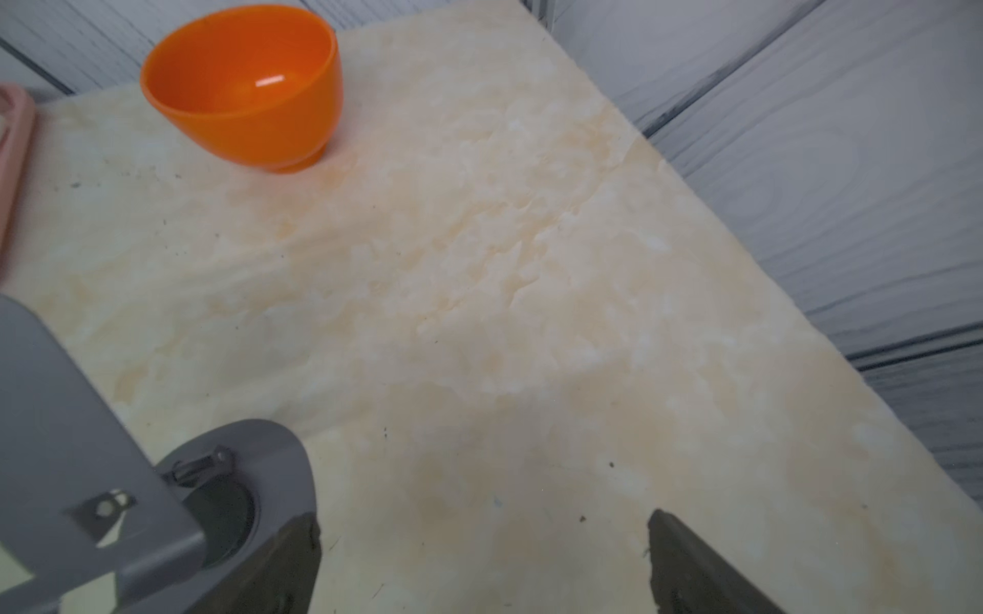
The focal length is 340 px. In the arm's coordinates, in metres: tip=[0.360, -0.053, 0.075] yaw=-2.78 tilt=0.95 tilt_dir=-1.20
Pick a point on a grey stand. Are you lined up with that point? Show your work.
Grey stand: at (106, 478)
Going straight down, the gripper lands at: (488, 522)
Gap right in the image ≈ -0.087 m
Gap up in the image ≈ 0.007 m
Image right, in the arm's axes = (cos(yaw), sin(yaw)) = (cos(-2.78), sin(-2.78)) = (-0.935, -0.354)
Image up, in the arm's axes = (-sin(yaw), cos(yaw)) = (0.354, -0.935)
Move = gap right * image right + gap up * image up = -0.087 * (-0.935, -0.354) + 0.007 * (0.354, -0.935) = (0.084, 0.024) m
New position = tip + move = (0.360, -0.053) + (0.084, 0.024) = (0.444, -0.029) m
Length of the move = sqrt(0.084^2 + 0.024^2) = 0.087 m
Lined up (within 0.02 m)? 0.087 >= 0.02, so no
